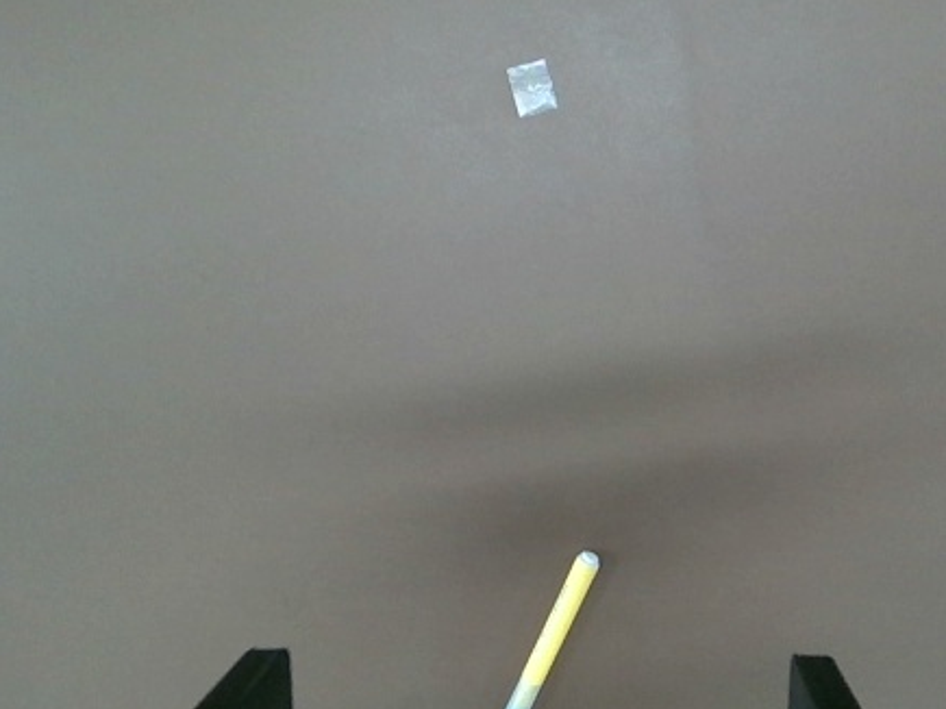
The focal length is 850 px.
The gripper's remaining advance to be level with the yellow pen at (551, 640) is 14.9 in.
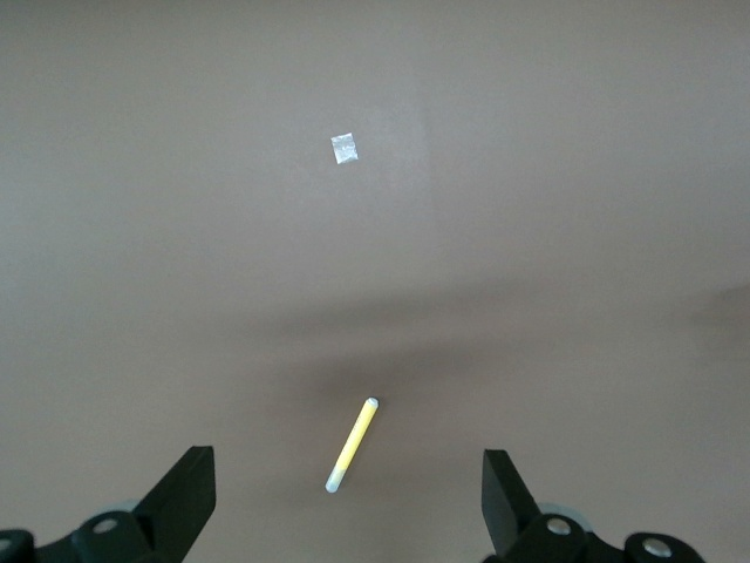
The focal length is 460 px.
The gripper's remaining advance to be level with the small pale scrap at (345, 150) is 14.2 in.
